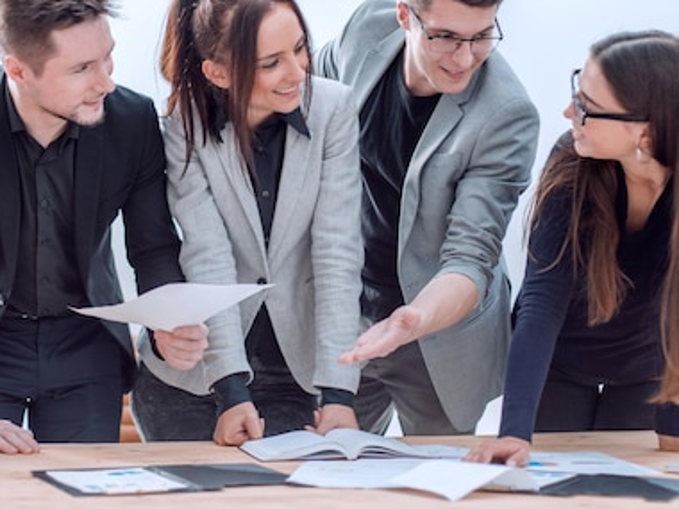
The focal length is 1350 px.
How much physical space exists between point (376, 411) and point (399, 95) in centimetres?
72

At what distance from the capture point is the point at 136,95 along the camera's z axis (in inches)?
107

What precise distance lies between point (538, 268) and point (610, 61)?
0.40 metres

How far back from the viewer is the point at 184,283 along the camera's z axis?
253cm

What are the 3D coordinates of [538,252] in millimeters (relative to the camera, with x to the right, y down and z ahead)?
(376, -4, 2583)

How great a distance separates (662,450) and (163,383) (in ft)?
3.25

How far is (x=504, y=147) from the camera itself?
2.82 m

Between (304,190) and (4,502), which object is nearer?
(4,502)

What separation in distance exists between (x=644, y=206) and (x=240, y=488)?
1.03 metres

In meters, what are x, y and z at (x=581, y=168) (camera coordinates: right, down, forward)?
(0.46, -0.16, 2.58)

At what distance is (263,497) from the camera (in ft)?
6.45

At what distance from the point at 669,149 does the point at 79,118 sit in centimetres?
110

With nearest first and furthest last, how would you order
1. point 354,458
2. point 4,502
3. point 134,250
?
point 4,502, point 354,458, point 134,250

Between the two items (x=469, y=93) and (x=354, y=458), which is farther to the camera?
(x=469, y=93)

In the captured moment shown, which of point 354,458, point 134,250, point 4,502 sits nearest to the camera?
point 4,502

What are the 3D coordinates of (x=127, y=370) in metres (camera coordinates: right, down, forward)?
(-0.43, 0.24, 2.74)

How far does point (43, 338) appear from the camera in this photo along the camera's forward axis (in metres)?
2.62

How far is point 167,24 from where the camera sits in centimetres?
273

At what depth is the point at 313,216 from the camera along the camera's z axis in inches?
107

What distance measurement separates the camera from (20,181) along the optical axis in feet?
8.58

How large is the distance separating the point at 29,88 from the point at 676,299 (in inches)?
50.3

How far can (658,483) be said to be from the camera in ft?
7.15

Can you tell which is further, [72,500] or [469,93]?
[469,93]
